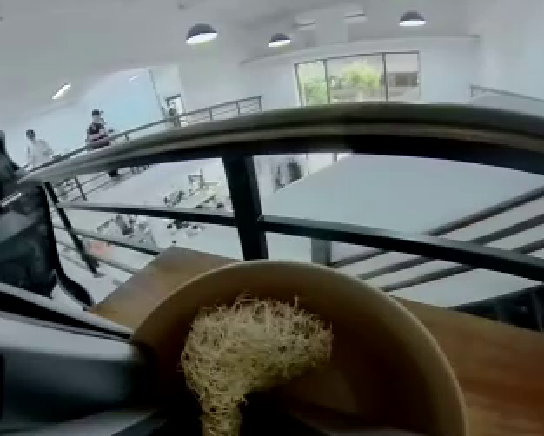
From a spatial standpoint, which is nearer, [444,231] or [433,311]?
[433,311]

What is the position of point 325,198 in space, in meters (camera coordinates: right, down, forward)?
(0.420, -0.152, 2.093)

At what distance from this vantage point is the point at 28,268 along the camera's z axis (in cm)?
65.5

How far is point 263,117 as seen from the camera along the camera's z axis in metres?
0.48

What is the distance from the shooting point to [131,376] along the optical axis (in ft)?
0.22

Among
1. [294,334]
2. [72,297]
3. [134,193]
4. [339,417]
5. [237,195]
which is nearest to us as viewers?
[339,417]

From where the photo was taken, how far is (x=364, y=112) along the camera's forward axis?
0.40 metres

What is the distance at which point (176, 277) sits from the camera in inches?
21.72

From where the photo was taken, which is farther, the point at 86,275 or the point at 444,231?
the point at 444,231

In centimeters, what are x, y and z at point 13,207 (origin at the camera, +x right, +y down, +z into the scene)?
(-79.0, -7.0, 58.0)

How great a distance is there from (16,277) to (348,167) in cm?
205.5

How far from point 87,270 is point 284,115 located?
1714 mm

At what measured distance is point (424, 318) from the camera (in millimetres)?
378

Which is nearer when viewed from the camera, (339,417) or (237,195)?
(339,417)

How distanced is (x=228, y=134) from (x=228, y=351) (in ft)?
1.62

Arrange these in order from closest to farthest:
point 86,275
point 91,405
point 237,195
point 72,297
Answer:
1. point 91,405
2. point 237,195
3. point 72,297
4. point 86,275

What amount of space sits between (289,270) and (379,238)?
448 millimetres

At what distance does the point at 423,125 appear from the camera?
1.210 ft

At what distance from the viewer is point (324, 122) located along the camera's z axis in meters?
0.43

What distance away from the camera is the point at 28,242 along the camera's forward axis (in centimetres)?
66.9

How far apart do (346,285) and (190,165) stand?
5195mm

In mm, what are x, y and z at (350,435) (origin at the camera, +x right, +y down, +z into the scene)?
(25, 59, 59)

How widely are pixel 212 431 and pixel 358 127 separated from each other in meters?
0.43
